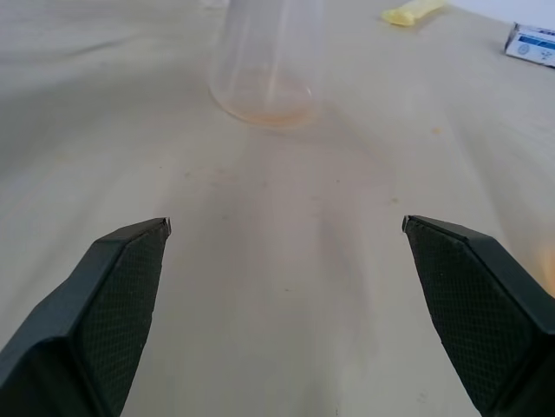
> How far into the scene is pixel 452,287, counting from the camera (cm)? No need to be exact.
8 cm
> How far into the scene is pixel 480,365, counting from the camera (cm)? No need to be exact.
7 cm
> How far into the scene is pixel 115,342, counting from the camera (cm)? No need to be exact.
7 cm
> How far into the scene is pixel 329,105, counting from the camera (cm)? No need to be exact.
28 cm
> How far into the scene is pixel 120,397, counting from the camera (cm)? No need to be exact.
7 cm
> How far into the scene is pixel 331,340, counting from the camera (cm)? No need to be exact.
14 cm
